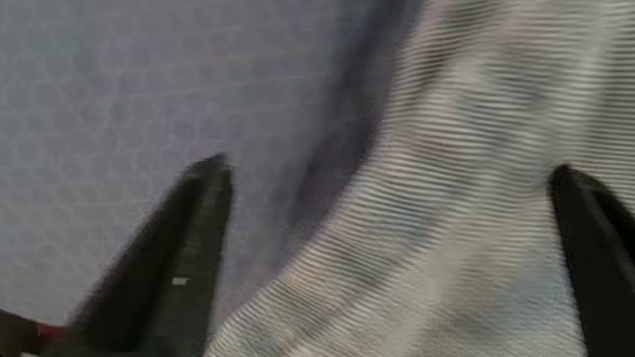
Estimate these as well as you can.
(1) Need depth of the point at (267, 97) from the camera. Give it in cm.
Solution: 17 cm
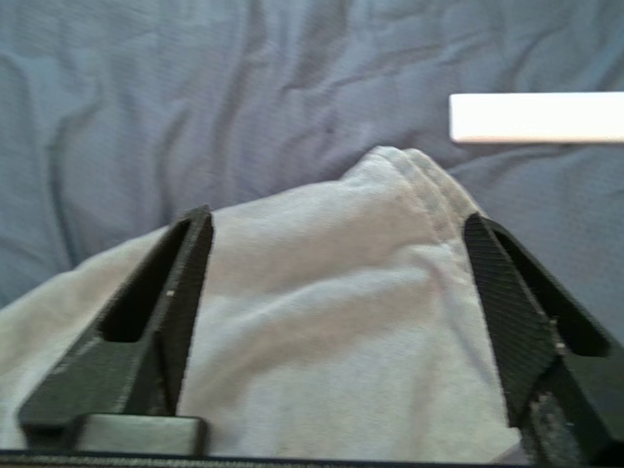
(2) Need depth of the garment near (302, 338) from the camera. Give it in cm.
Solution: 37 cm
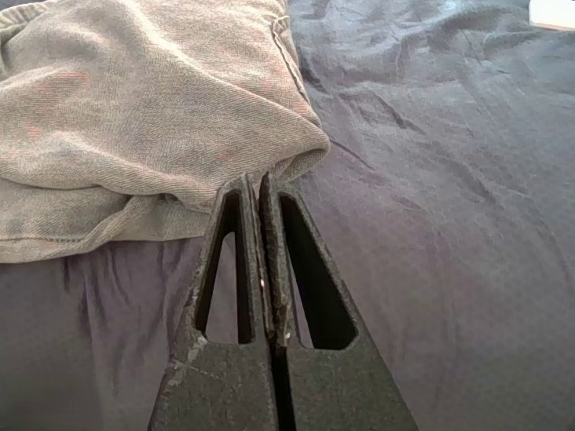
(3) Need depth of the point at (306, 9) from the camera. Give it in cm.
Solution: 52 cm
